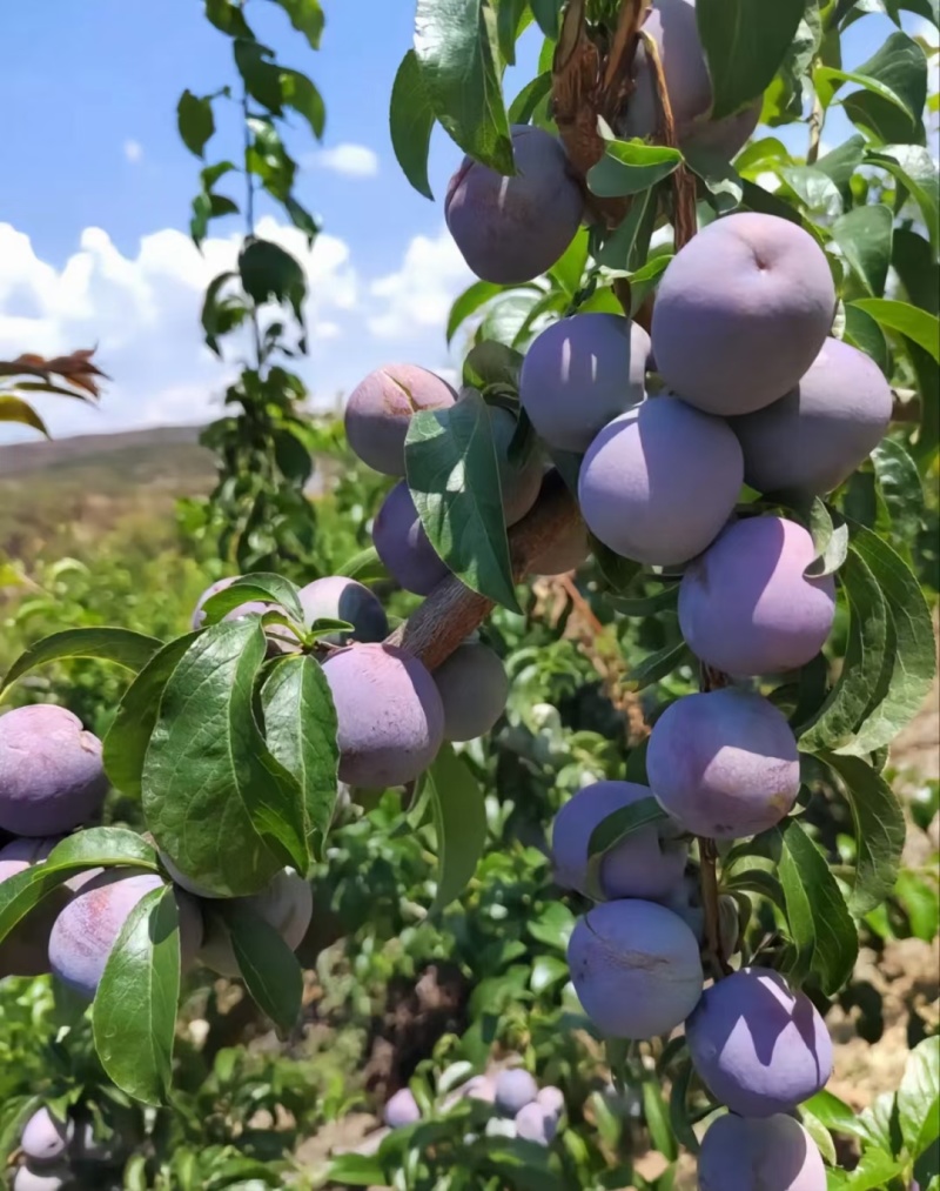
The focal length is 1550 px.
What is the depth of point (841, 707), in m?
0.45
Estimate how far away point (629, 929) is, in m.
0.49
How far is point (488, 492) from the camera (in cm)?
44.4
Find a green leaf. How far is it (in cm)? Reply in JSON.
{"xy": [221, 769], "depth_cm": 44.0}
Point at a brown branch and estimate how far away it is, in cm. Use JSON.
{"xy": [470, 606], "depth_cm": 48.8}
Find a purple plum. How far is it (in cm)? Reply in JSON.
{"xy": [743, 313], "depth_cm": 41.1}
